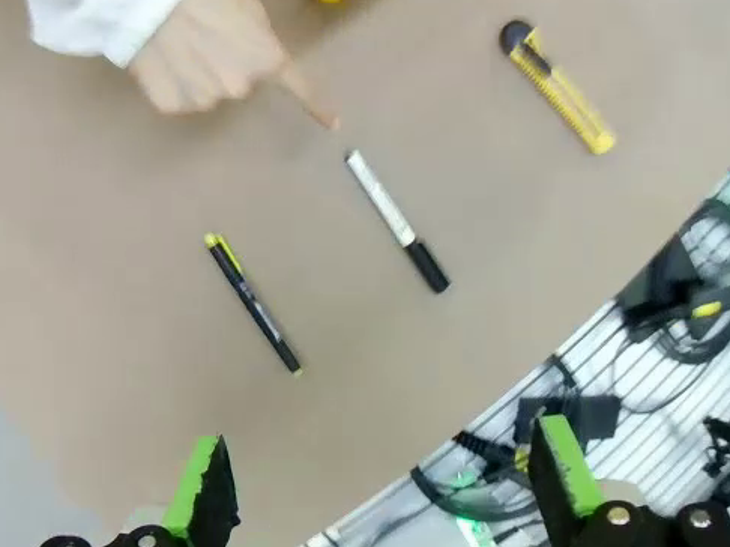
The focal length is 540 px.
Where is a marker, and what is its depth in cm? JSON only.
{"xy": [410, 244], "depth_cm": 43.7}
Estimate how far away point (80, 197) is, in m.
0.411
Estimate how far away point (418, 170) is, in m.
0.438
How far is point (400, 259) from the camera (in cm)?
44.6
